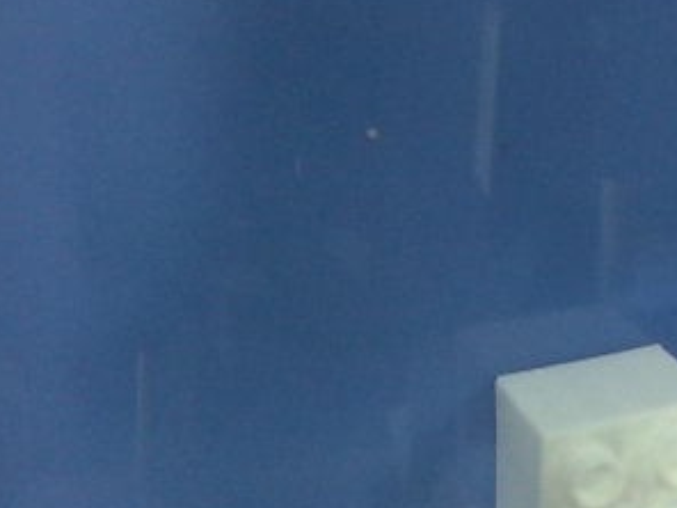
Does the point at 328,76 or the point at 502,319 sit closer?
the point at 328,76

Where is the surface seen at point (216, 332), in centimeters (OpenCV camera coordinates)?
(-1.8, 1.2, 16.2)

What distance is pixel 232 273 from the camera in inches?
6.27

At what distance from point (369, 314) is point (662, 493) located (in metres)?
0.057

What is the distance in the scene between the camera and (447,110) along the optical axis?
0.159 m

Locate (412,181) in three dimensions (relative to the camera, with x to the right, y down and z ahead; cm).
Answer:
(1.1, -1.1, 16.2)

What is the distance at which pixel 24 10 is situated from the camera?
0.452ft

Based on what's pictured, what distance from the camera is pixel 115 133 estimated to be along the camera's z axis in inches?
5.78

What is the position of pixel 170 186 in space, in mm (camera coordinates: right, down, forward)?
(-24, -10, 152)

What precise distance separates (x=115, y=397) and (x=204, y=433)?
0.051 ft

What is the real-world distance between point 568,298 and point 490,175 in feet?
0.093

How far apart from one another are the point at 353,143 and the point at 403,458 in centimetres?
5.7

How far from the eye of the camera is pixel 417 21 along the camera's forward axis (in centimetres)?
15.2

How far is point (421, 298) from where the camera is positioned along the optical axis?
0.558 feet

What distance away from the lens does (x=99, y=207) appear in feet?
0.493

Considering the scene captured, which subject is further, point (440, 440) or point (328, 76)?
point (440, 440)

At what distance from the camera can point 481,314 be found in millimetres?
174

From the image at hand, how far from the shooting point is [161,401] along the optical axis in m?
0.164

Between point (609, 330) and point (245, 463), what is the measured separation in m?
0.066
